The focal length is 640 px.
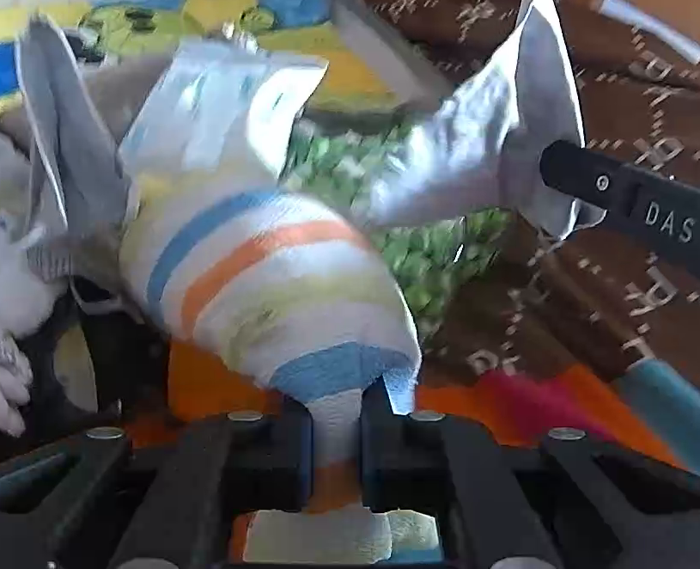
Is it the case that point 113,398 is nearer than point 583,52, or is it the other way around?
point 113,398

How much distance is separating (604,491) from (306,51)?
0.504m

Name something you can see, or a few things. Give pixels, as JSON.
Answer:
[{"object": "striped sock", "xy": [270, 279]}]

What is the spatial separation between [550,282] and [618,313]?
0.043 metres

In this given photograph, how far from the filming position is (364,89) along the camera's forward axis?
495mm

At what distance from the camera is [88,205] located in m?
0.198

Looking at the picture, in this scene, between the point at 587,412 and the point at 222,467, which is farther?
the point at 587,412

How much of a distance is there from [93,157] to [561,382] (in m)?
0.227

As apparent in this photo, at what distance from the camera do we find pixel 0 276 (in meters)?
0.192

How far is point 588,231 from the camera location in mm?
386

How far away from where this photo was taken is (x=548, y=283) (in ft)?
1.128

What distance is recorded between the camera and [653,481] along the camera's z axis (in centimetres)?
8.1

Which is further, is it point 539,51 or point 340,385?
point 539,51

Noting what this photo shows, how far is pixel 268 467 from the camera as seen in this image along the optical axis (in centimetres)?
9.5

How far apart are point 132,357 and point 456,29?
1.332ft

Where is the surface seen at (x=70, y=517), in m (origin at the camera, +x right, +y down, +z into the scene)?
(-0.034, 0.029, 0.069)

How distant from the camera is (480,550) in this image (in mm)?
66

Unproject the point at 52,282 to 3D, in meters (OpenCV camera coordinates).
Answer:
(-0.104, 0.001, 0.208)
